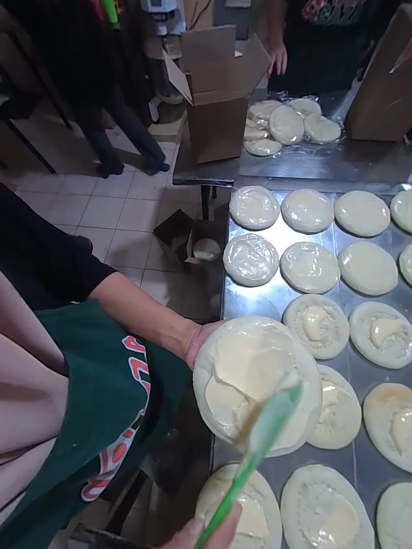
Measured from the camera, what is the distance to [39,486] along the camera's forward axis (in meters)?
0.128

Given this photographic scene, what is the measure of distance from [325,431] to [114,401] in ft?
1.448

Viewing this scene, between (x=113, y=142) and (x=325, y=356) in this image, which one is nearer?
(x=325, y=356)

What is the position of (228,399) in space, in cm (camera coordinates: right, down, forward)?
(2.5, 14.3, 23.5)

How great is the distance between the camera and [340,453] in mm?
403

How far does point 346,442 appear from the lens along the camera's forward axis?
15.84 inches

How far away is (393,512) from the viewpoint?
36.4cm

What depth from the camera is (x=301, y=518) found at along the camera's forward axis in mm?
361

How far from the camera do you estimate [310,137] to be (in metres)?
0.791

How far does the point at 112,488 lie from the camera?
77.0 cm

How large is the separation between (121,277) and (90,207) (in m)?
1.716

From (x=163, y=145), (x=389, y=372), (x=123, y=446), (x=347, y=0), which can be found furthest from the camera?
(x=163, y=145)

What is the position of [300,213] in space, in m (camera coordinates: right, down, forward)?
(0.277, -0.179, 0.604)

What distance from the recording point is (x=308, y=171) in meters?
0.760

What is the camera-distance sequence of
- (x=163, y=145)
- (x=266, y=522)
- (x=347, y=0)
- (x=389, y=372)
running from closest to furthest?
(x=266, y=522) < (x=389, y=372) < (x=347, y=0) < (x=163, y=145)

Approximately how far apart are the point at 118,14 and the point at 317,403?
256.4 centimetres

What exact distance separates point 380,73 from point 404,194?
415mm

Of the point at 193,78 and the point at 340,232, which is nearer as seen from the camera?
the point at 340,232

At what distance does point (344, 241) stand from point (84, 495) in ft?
2.395

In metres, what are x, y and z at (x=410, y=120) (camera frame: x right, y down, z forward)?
(0.710, -0.534, 0.712)

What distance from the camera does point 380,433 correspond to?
0.412 meters

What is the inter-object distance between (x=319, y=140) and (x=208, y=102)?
1.524 ft

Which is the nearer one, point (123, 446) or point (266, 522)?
point (123, 446)
